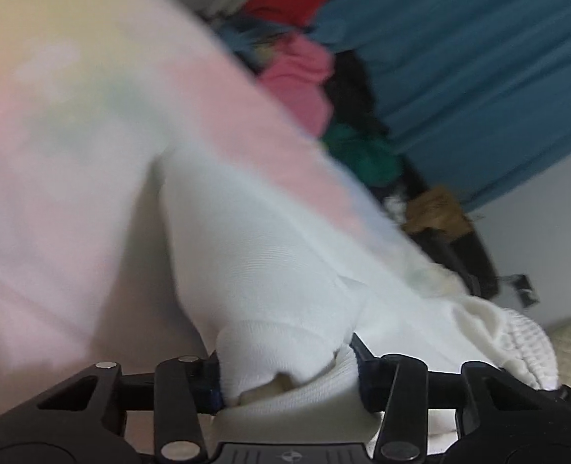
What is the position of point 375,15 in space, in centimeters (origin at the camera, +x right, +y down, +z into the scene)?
(36.1, -88.6, 132.0)

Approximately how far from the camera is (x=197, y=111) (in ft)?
1.32

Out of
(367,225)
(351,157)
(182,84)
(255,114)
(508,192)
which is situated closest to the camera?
(182,84)

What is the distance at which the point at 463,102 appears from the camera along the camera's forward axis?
1551 mm

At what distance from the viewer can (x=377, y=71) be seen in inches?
59.21

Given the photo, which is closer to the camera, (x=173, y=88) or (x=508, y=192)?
(x=173, y=88)

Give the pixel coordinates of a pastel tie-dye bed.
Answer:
[12,112]

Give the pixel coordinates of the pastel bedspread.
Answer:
(12, 142)

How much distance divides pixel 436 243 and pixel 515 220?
0.85 metres

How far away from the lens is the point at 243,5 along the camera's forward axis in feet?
3.46

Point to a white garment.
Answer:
[248, 253]

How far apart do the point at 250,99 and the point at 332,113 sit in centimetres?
82.5

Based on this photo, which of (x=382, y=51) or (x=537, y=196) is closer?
(x=382, y=51)

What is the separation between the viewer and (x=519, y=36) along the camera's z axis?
4.189 feet

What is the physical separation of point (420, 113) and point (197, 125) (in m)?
1.49

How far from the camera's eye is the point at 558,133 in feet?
5.24

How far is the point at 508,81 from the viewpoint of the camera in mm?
1417

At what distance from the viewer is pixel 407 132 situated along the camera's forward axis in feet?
5.55

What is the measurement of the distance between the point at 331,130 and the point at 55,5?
3.350 ft

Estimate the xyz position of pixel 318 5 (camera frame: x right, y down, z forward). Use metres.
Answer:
(0.105, -0.734, 1.055)
